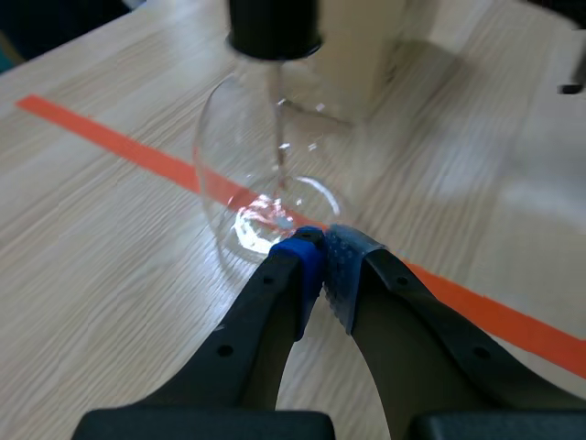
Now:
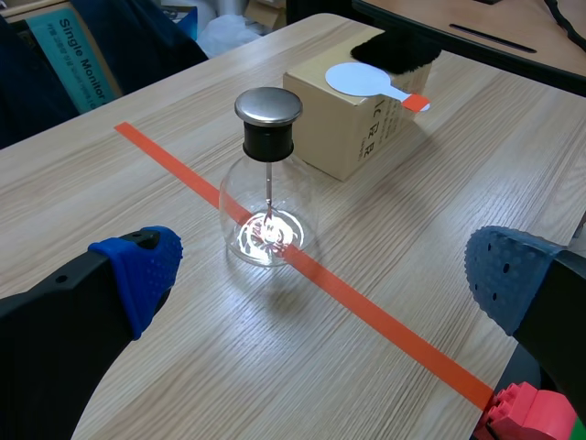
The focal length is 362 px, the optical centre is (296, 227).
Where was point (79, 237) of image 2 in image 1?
out of view
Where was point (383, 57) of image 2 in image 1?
out of view
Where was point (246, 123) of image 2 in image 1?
out of view
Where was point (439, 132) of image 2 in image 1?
[467, 49]
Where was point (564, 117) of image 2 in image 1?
out of view
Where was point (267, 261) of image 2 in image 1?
hidden
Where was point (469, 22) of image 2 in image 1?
out of view
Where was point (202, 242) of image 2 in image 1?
[177, 245]
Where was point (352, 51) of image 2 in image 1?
out of view
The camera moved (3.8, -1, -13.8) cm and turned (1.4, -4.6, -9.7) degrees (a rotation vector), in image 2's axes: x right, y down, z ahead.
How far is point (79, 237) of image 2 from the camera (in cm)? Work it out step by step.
Same point in image 1: out of view, so can't triangulate
Depth ≈ 36.9 cm
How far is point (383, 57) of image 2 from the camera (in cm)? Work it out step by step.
Same point in image 1: out of view, so can't triangulate
Depth ≈ 40.8 cm
